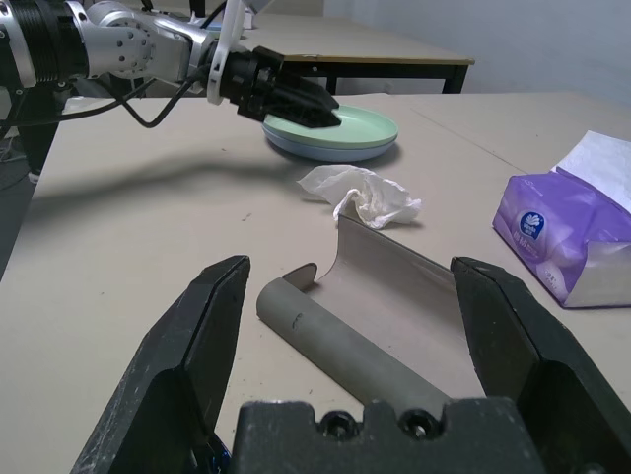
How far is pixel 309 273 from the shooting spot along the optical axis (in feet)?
0.937

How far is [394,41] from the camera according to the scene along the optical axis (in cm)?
159.6

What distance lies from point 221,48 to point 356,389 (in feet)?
1.017

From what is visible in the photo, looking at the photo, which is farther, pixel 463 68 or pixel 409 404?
pixel 463 68

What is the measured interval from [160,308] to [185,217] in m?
0.116

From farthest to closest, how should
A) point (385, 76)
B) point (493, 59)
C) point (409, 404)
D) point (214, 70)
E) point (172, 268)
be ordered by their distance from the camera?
point (493, 59), point (385, 76), point (214, 70), point (172, 268), point (409, 404)

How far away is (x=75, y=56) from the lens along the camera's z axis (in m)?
0.306

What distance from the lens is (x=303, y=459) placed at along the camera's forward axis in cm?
5.4

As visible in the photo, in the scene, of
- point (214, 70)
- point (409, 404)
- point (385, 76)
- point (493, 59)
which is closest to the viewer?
point (409, 404)

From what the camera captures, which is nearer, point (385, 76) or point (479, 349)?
point (479, 349)

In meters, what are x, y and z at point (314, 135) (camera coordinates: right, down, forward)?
(0.005, -0.133, 0.536)

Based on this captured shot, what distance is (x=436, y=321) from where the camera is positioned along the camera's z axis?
275mm

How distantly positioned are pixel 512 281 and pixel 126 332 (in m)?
0.225

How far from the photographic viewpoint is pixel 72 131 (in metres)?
0.488

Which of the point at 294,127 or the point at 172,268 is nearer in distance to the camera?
the point at 172,268

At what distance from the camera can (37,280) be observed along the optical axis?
0.886ft

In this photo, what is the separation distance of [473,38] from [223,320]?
197.7 cm

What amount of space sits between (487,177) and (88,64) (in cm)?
46.1

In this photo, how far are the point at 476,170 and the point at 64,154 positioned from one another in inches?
20.00

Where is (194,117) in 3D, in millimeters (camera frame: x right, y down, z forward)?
(-172, -173, 583)

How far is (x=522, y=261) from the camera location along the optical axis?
13.99 inches

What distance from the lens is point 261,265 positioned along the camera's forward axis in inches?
12.32

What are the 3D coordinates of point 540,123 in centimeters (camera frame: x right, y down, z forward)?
(45.5, -21.4, 76.6)
